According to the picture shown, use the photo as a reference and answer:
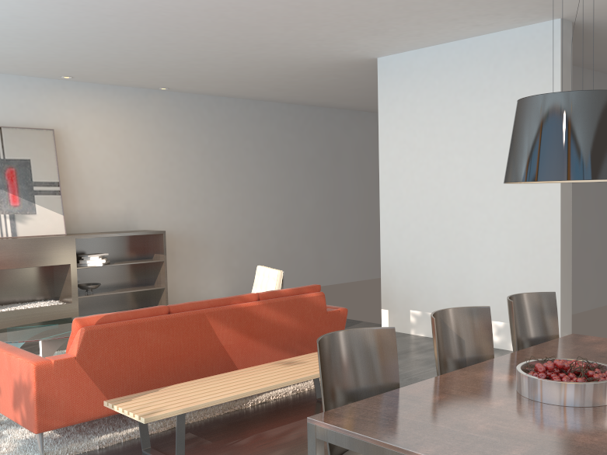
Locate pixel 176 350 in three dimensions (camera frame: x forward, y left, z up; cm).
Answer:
(467, 86, -83)

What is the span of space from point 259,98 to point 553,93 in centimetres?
855

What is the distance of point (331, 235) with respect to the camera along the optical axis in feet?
40.4

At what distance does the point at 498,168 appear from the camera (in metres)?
6.78

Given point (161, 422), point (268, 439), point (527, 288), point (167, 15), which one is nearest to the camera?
point (268, 439)

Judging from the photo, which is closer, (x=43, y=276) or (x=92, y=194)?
(x=43, y=276)

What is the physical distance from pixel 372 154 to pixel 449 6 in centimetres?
720

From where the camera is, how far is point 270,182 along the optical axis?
1137 cm

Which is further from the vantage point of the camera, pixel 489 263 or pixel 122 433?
pixel 489 263

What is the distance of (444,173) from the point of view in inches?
287

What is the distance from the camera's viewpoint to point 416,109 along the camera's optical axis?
24.7 ft

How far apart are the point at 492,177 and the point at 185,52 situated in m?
3.50

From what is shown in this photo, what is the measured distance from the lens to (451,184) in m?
7.21

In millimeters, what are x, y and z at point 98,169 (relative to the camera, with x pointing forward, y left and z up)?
(9394, 2754, 776)

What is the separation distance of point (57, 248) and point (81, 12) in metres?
3.38

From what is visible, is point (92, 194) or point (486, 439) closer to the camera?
point (486, 439)

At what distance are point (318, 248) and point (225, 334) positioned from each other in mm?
7243

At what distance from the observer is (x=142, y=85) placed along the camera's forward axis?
375 inches

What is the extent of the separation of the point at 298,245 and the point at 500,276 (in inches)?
212

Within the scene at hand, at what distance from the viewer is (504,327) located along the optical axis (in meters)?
6.81

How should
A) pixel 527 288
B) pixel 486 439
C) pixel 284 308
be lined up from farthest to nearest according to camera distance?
1. pixel 527 288
2. pixel 284 308
3. pixel 486 439

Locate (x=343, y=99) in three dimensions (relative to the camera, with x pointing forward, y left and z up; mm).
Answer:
(11236, -660, 2077)

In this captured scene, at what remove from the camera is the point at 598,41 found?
721 cm
